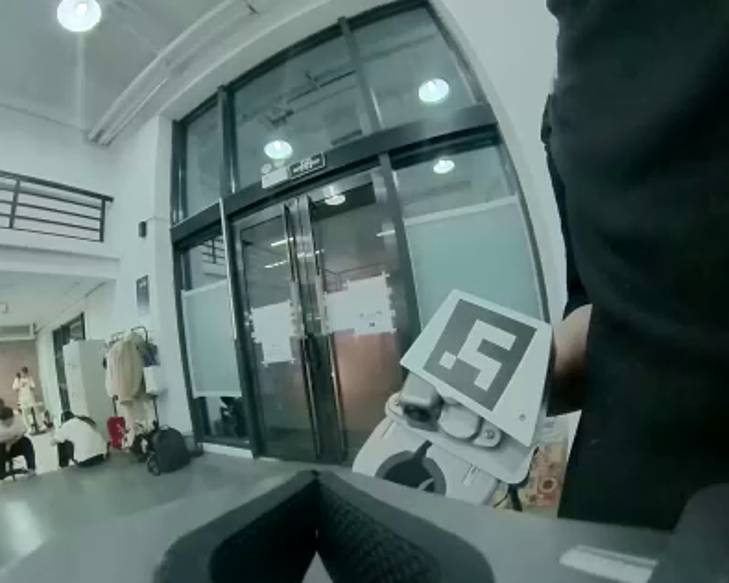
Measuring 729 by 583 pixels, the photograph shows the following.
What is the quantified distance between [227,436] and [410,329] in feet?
8.071

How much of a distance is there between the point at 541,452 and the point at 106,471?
3.969 meters

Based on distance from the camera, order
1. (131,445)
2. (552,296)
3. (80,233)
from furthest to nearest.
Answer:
1. (80,233)
2. (131,445)
3. (552,296)

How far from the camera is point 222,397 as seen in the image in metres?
2.756

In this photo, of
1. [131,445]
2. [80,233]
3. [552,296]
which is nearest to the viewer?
[552,296]

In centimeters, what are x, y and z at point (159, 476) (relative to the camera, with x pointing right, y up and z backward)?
(-195.6, -177.0, -185.9)

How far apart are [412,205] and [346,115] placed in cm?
121.2

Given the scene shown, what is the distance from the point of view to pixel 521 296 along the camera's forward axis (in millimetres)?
1977

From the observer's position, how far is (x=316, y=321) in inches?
94.68

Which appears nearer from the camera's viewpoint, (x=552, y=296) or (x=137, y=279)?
(x=552, y=296)

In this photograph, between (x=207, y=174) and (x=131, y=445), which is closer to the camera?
(x=131, y=445)

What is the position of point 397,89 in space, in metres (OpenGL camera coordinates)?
(0.364, 1.912, -2.447)

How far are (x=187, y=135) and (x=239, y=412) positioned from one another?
3.911 m

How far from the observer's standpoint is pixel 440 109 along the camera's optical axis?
2313mm

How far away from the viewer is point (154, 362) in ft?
7.989

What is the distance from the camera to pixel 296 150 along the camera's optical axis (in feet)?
8.990

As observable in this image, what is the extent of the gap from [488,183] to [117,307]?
14.944ft

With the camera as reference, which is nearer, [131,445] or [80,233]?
[131,445]

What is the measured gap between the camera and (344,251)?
2.385 metres

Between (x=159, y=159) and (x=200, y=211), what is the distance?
117.7cm

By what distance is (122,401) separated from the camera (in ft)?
6.822

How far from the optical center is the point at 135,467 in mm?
2006

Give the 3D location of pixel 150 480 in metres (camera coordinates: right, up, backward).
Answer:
(-2.007, -1.770, -1.771)
